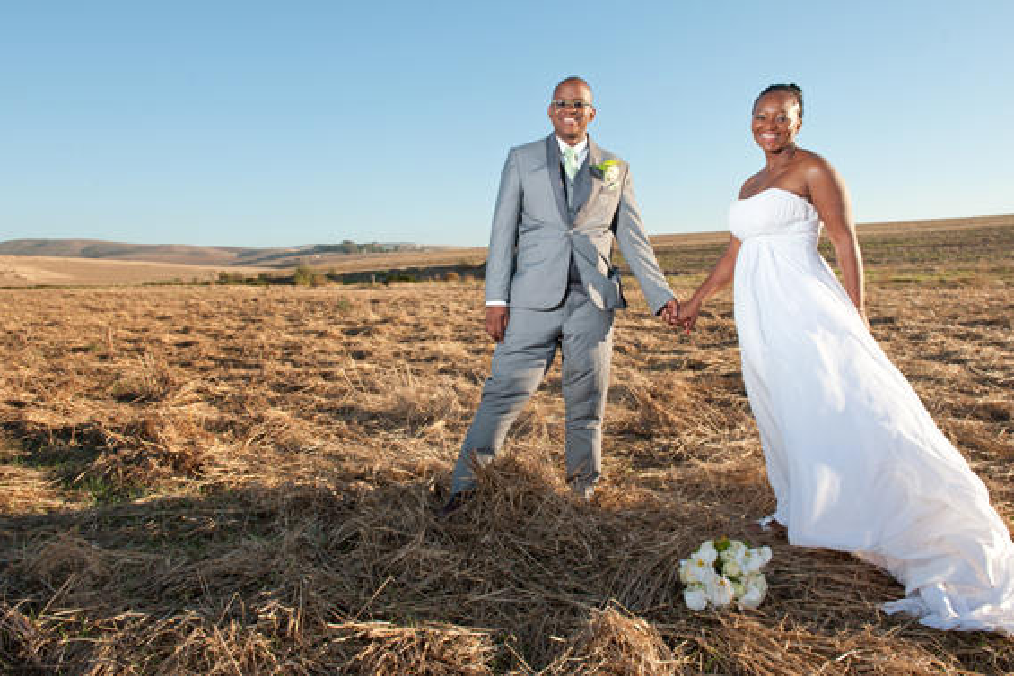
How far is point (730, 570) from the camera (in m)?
2.346
